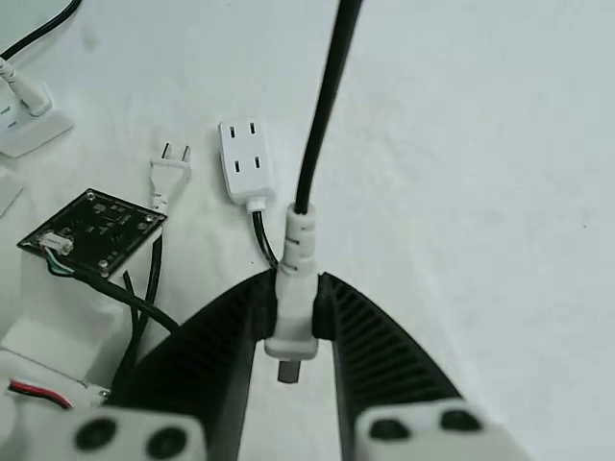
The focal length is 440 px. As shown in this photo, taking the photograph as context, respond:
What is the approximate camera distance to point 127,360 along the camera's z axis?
236 millimetres

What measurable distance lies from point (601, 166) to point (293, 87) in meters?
0.178

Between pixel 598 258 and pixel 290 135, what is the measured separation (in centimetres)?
17.8

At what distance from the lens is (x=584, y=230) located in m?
0.227

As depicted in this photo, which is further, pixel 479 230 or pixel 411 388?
pixel 479 230

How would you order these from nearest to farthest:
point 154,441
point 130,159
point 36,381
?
point 154,441, point 36,381, point 130,159

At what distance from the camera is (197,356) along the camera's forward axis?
0.314 feet

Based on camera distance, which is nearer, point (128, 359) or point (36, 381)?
point (36, 381)

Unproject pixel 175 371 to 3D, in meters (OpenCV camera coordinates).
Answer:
(-0.026, 0.030, 0.091)

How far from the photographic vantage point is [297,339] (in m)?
0.130

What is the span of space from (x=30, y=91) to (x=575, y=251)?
31.6 centimetres

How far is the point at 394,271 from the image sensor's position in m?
0.237

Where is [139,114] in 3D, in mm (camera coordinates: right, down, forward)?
(-106, -72, 285)

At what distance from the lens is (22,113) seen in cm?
27.3

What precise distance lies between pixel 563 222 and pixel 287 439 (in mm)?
182

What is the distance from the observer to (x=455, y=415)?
77mm

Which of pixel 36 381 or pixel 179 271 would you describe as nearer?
pixel 36 381

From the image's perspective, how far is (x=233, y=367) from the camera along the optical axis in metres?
0.094

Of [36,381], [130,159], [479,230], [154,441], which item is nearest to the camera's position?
[154,441]

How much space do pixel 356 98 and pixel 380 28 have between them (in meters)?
0.050

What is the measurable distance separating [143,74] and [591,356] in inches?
12.08

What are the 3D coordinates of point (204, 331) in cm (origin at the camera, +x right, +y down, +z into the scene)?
(-2.4, 2.6, 10.5)

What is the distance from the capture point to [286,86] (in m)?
0.274
